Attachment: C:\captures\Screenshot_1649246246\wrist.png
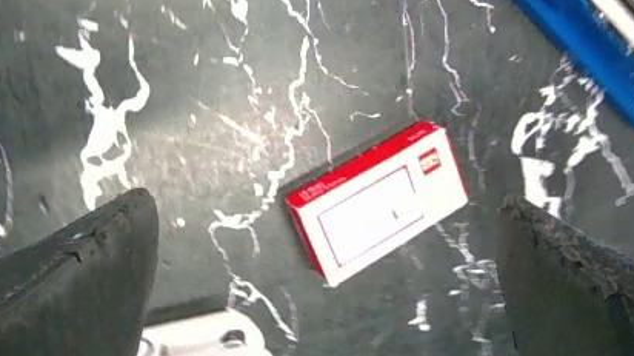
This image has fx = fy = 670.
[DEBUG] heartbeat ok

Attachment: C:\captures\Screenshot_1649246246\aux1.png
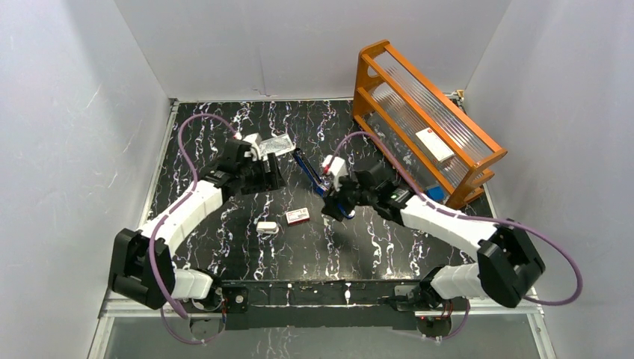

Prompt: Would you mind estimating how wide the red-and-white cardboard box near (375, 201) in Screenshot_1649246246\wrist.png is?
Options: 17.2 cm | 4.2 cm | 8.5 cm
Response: 4.2 cm

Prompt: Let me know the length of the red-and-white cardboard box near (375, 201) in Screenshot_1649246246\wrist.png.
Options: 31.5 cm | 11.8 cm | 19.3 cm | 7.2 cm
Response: 7.2 cm

